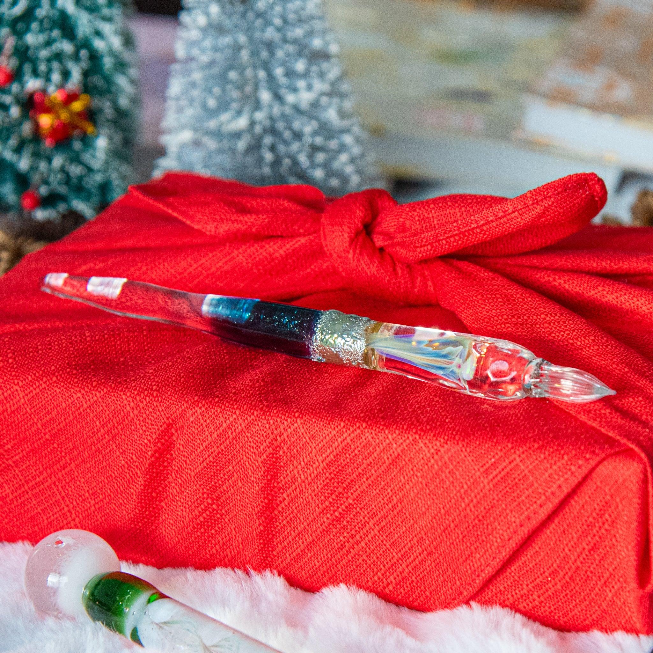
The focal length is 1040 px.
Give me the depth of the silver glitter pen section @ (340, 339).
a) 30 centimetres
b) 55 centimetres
a
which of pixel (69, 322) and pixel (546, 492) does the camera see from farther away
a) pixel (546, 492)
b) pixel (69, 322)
b
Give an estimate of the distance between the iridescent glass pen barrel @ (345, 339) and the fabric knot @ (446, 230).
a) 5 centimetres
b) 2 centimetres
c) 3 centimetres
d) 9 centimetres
a
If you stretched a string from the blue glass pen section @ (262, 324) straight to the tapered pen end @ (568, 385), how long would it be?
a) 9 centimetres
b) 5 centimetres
a
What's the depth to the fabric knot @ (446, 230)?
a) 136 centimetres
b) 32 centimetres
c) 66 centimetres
b
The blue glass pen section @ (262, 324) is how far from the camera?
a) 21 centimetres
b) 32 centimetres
b
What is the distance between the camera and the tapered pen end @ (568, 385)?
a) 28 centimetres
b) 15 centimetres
a
